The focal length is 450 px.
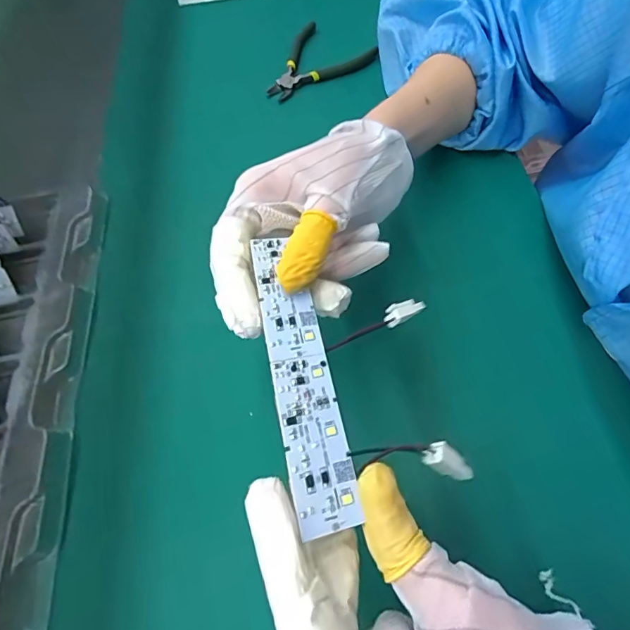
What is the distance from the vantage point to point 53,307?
0.31 meters

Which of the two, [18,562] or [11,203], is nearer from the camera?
[18,562]

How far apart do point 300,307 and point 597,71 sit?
0.25 m

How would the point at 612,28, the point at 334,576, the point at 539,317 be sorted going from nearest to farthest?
the point at 334,576
the point at 612,28
the point at 539,317

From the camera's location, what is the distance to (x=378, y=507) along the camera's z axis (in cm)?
16.9

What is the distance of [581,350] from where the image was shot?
318 millimetres

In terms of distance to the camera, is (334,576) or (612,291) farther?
(612,291)

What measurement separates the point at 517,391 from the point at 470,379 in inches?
1.34

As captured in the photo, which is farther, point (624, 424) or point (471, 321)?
point (471, 321)

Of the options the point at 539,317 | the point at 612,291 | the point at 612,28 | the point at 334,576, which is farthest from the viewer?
the point at 539,317

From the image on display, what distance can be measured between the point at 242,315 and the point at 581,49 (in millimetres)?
279

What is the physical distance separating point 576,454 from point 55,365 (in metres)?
0.34

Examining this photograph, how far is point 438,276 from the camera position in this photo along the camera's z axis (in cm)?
35.4

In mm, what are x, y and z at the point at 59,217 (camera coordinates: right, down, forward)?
(-193, -79, 359)

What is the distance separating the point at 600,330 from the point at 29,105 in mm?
795

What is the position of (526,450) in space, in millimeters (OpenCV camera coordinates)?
(149, 90, 315)

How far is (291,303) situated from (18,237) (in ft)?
0.88

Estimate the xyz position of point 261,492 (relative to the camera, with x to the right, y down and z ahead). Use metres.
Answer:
(-0.017, 0.059, 0.174)

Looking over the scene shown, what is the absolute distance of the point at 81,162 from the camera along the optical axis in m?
0.76

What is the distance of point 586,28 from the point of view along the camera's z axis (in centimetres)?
24.6

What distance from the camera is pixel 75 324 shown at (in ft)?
1.04

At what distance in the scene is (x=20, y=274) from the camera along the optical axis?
0.35m

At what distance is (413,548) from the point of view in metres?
0.17
